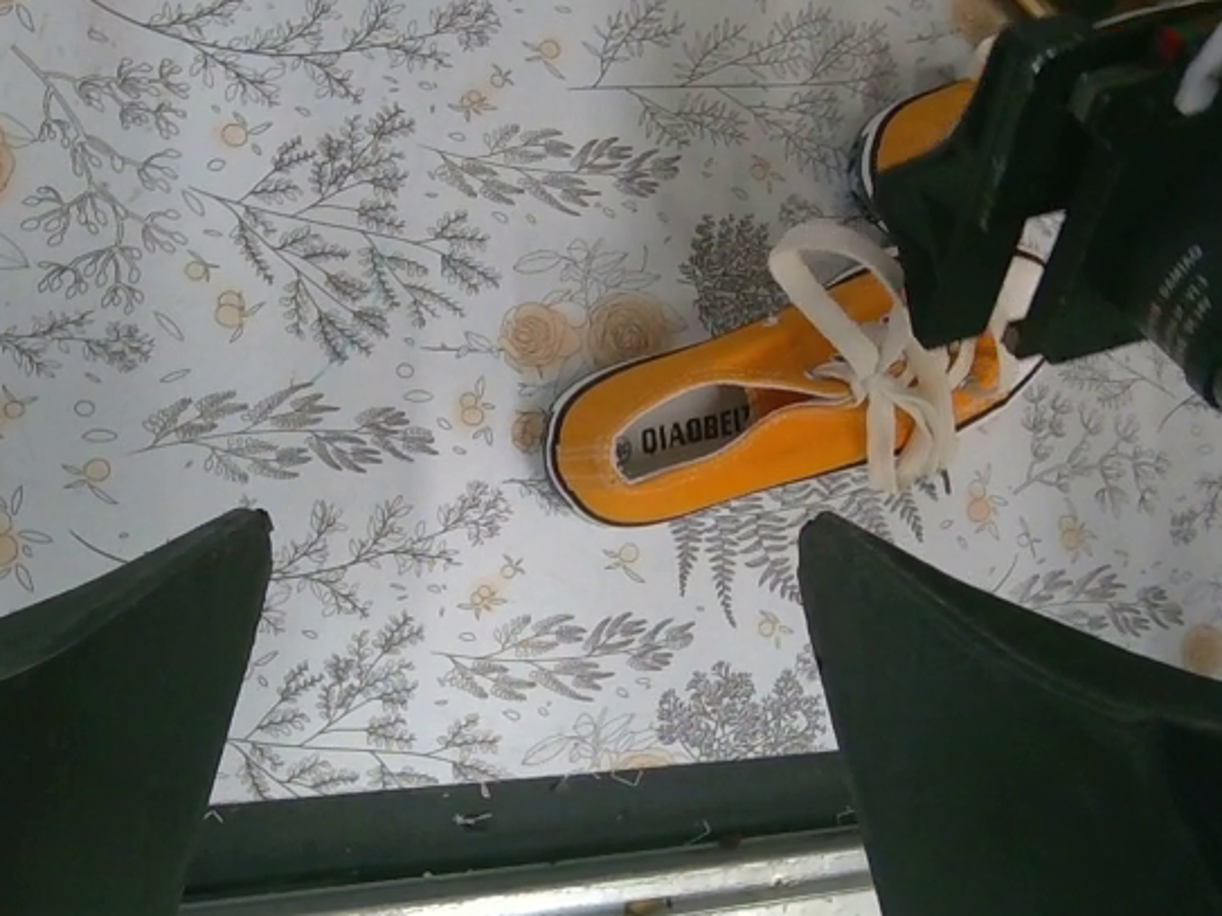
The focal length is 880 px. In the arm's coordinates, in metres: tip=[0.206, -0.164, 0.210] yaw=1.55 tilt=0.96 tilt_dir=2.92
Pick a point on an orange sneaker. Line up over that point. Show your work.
Orange sneaker: at (824, 388)
Where the gripper would land: (395, 496)
Offset right in the picture ≈ 0.147 m
Offset up in the picture ≈ 0.041 m
Picture right, in the arm's axes = (cos(yaw), sin(yaw)) = (cos(1.55), sin(1.55)) = (0.021, 1.000)
Picture up, in the arm's axes = (-sin(yaw), cos(yaw)) = (-1.000, 0.021)
Move = offset right · picture right + offset up · picture up = 0.147 · (0.021, 1.000) + 0.041 · (-1.000, 0.021) = (-0.038, 0.148) m
Target = tip + move = (0.206, -0.164) + (-0.038, 0.148) = (0.168, -0.016) m
Length of the move = √((-0.038)² + 0.148²) = 0.153 m
Lined up before moving (within 0.02 m)? 0.153 ≥ 0.02, so no
